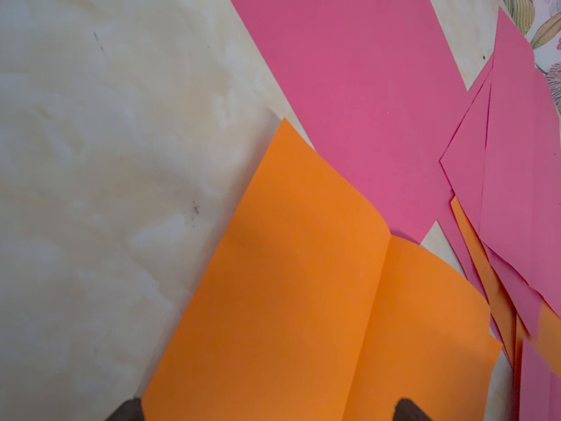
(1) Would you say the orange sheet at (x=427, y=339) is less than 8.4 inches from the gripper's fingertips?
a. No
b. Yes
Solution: b. Yes
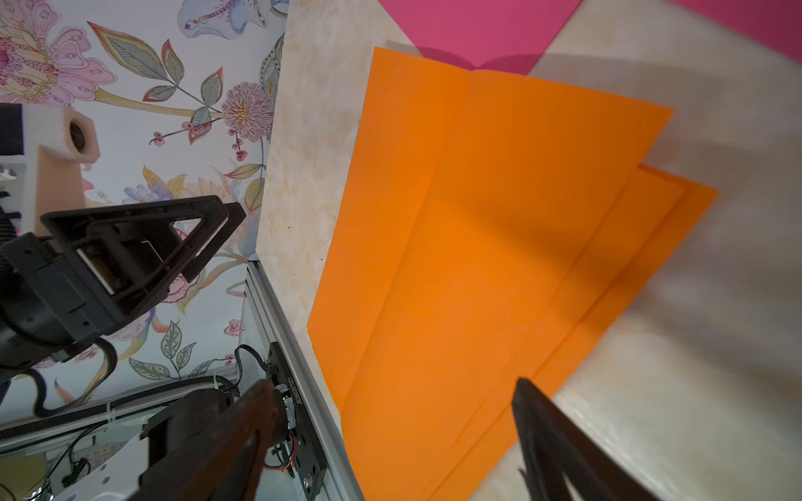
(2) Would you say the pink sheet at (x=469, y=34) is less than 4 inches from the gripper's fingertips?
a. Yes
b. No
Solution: b. No
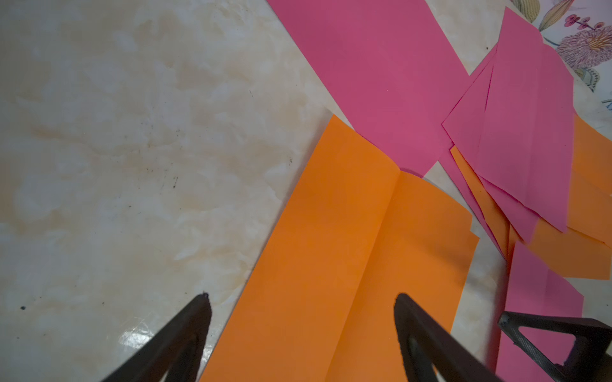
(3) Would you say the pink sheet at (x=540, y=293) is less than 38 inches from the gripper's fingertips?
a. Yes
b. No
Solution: a. Yes
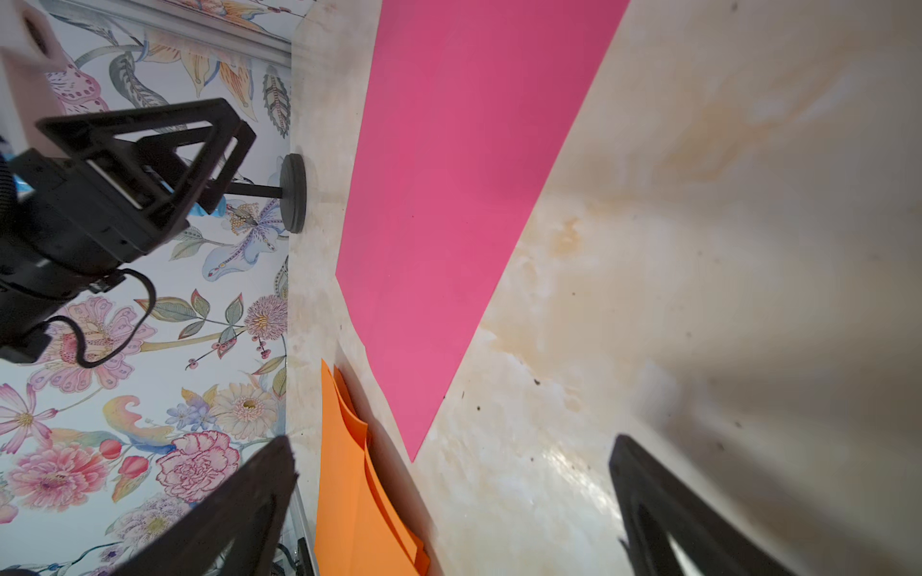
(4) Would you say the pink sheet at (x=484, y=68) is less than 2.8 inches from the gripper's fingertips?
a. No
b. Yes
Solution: a. No
